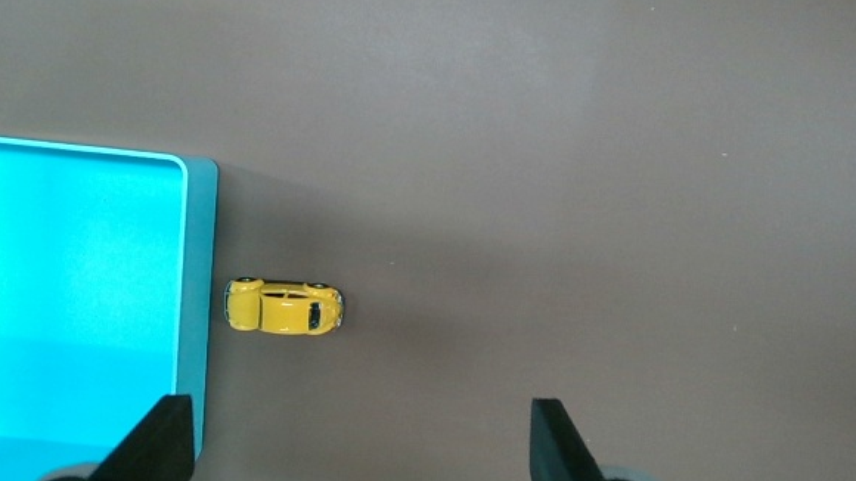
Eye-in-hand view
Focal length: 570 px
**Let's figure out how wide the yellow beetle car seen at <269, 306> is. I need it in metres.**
0.047 m

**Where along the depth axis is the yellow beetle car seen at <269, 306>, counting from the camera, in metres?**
0.524 m

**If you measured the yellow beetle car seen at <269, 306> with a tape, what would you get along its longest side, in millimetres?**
109 mm

